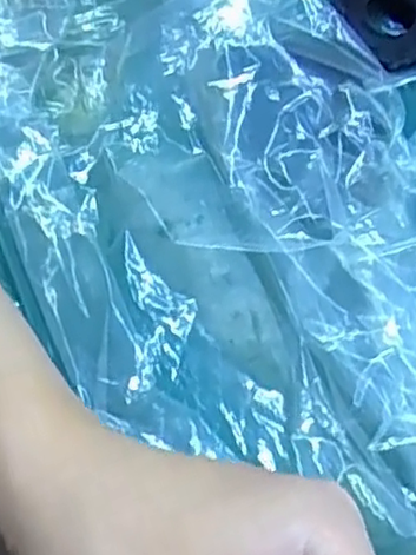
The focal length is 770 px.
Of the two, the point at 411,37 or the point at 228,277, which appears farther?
the point at 411,37

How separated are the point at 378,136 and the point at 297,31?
0.057 metres

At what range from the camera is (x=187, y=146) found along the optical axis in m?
0.314

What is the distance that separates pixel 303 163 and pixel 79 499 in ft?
0.559

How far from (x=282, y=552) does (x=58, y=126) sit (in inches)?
8.55

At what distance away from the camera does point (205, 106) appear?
1.041 feet

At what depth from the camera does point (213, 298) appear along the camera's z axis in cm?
30.3

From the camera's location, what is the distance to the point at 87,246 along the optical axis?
11.63 inches

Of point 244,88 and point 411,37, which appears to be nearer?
point 244,88

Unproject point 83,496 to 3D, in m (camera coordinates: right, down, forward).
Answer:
(-0.030, 0.052, 0.188)

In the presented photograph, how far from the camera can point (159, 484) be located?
192mm

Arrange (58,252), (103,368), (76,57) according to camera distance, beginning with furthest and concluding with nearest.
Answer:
(76,57)
(58,252)
(103,368)

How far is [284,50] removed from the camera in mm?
328

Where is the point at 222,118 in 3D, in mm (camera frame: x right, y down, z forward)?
(6, -65, 314)

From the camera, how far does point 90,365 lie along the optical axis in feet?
0.895

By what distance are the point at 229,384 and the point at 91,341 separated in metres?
0.053

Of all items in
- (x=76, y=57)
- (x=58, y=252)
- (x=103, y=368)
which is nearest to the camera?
(x=103, y=368)

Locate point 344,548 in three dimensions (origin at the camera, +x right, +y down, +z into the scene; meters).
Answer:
(0.033, 0.065, 0.188)

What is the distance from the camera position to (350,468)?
10.46 inches

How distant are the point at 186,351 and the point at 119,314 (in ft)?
0.092

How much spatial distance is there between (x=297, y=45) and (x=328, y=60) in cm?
1.5

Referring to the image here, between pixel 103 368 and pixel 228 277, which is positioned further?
pixel 228 277

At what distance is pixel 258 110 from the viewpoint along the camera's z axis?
1.030ft
